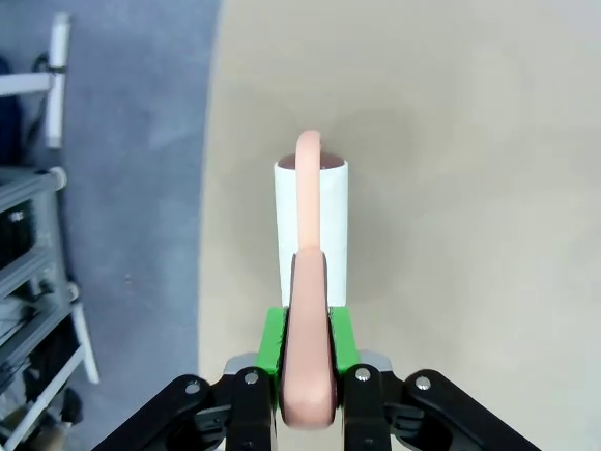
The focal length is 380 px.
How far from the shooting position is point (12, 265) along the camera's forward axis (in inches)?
39.48

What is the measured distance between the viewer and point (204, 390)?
0.098 metres

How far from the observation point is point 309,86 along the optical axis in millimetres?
233

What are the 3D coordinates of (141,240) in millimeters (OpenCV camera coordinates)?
(-571, 51, 1272)

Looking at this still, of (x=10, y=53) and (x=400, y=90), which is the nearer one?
(x=400, y=90)

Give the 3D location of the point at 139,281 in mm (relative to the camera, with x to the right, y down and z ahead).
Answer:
(-613, 211, 1334)

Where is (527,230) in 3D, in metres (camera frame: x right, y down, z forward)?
(0.173, 0.004, 0.251)

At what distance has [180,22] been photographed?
1010 millimetres

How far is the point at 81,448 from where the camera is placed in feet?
6.112

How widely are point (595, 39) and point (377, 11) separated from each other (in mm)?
174

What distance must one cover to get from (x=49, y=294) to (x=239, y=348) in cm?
134.9

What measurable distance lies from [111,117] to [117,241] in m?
0.451

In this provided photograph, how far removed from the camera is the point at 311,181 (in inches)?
7.20

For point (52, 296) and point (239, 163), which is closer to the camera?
point (239, 163)

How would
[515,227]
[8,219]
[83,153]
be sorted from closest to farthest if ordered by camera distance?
[515,227] → [8,219] → [83,153]

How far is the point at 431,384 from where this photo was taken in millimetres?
100

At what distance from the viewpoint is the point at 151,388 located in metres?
1.532

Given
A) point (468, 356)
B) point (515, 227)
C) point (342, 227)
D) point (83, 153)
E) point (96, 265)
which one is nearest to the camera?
point (342, 227)

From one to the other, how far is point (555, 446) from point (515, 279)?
28.3cm

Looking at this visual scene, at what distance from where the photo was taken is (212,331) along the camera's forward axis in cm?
30.6

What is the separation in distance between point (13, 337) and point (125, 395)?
0.718m

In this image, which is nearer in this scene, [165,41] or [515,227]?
[515,227]

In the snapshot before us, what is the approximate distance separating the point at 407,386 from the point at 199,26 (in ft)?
3.848
